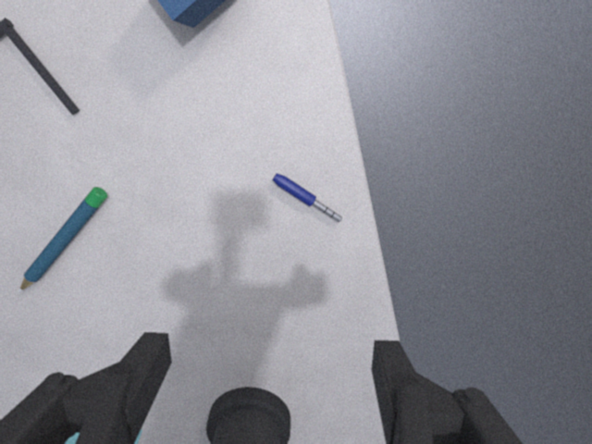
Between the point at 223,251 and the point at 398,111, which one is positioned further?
the point at 398,111

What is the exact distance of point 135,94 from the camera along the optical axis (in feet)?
1.04

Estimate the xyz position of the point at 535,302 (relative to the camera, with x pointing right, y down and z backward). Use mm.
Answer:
(775, 259, -1299)

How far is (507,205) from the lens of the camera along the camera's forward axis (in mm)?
1181

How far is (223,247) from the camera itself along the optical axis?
0.37 meters

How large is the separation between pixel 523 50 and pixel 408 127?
13.22 inches

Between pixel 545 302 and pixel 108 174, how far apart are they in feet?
4.58

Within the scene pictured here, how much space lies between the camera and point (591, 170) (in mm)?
1141

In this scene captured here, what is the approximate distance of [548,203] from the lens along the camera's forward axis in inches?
46.33

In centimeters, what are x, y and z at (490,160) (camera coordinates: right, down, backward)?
(55.0, -17.4, -113.2)

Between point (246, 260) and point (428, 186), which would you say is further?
point (428, 186)

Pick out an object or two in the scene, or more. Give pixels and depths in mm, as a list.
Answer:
- marker (64,236): 348 mm
- hex key (37,65): 303 mm
- plug (303,195): 336 mm

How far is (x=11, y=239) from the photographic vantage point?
36.4 cm

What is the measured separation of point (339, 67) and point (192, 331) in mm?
281

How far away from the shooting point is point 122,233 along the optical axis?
361 millimetres

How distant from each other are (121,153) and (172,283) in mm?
127

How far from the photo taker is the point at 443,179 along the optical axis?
1.15 meters

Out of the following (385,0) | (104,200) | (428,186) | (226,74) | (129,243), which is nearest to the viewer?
(226,74)
